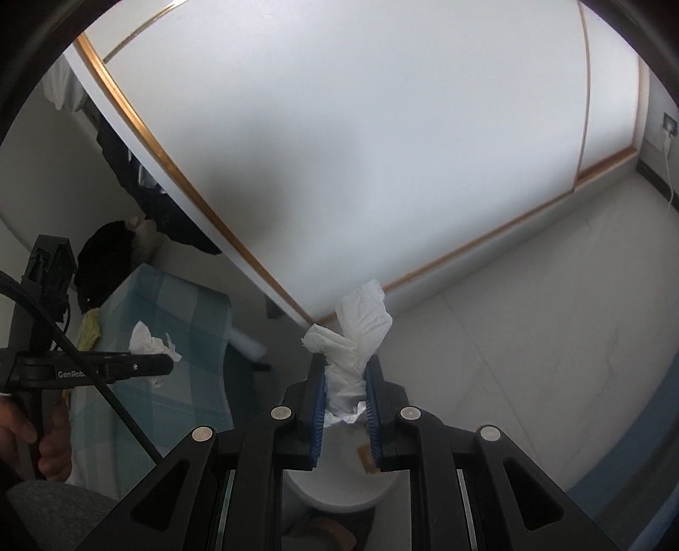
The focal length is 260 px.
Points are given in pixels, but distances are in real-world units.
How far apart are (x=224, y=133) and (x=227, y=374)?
416 mm

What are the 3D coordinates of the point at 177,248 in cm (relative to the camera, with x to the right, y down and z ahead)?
(-96.3, -26.4, 124.9)

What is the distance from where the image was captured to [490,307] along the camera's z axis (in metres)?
0.552

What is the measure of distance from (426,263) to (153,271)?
518mm

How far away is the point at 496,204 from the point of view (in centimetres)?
45.5

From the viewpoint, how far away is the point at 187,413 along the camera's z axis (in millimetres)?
292

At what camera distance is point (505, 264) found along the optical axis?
592 millimetres

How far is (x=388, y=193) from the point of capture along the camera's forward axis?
1.189ft

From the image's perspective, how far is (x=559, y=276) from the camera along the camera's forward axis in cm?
51.7

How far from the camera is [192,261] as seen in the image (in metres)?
1.095

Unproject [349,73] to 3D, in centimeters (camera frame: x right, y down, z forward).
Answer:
(0.3, -24.5, 21.2)

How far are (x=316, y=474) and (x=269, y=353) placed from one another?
40.0 cm

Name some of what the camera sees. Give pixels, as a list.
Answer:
- bin (339, 487)

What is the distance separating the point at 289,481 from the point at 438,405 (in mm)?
332

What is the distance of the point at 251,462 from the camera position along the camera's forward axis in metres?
0.053

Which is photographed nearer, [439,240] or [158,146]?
[158,146]

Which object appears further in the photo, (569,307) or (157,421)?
(569,307)

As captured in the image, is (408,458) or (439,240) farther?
(439,240)
